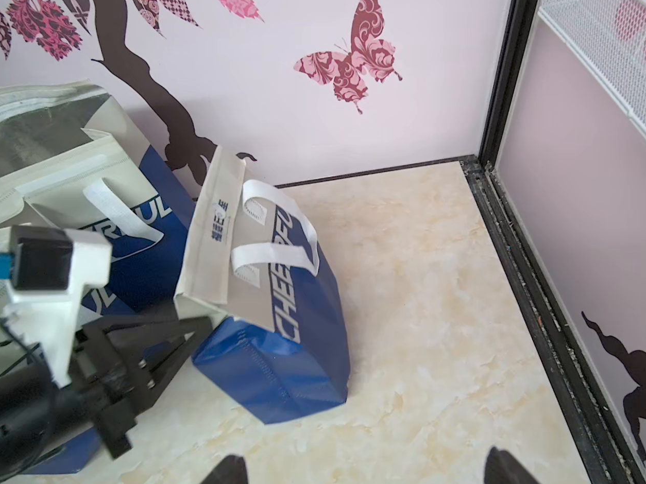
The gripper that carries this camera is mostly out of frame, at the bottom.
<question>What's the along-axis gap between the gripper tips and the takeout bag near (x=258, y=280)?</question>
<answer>218 mm</answer>
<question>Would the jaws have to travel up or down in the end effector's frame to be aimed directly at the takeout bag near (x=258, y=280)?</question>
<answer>down</answer>
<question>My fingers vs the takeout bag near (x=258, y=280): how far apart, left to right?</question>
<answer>left 99 mm</answer>
